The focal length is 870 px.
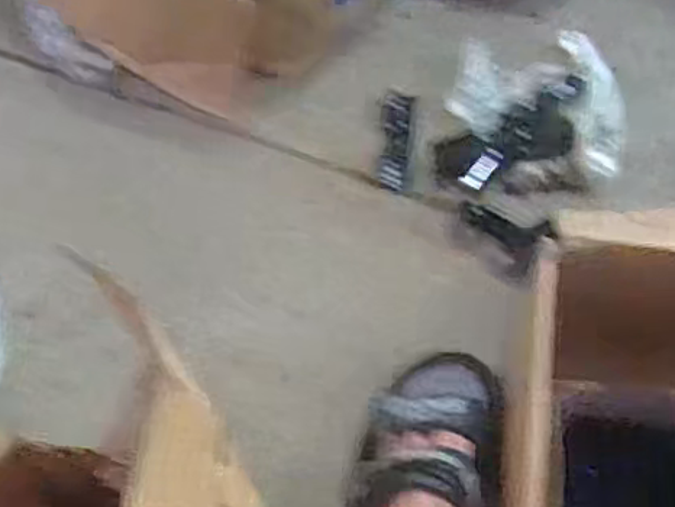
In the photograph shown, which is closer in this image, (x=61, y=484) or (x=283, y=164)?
(x=61, y=484)

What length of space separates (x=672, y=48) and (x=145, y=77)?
1.889 feet

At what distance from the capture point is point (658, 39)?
0.960 m

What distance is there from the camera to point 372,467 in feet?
2.101

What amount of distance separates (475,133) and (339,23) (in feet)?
0.613

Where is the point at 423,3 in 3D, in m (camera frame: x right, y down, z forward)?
(0.107, -0.305, 1.070)

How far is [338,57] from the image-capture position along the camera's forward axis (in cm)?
94.1

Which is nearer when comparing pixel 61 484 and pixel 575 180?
pixel 61 484

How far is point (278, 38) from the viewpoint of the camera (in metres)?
0.918

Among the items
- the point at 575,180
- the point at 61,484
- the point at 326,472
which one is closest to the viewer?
the point at 61,484

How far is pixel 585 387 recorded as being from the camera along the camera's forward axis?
607 mm

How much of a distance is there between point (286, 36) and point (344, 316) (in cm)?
32.0

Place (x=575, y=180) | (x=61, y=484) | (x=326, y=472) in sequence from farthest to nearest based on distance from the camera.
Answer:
(x=575, y=180) > (x=326, y=472) > (x=61, y=484)

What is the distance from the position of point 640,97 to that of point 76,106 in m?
0.607

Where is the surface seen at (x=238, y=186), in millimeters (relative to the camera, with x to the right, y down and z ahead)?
(-95, -66, 876)

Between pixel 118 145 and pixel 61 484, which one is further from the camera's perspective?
pixel 118 145

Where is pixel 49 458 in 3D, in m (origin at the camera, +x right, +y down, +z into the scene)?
(-0.188, 0.136, 0.599)

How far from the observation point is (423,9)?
3.493ft

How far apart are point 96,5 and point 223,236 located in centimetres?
29.7

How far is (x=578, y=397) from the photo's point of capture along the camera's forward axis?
60.4 cm

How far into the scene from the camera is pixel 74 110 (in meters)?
0.947

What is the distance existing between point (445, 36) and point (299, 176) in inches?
12.18

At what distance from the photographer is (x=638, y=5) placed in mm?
982
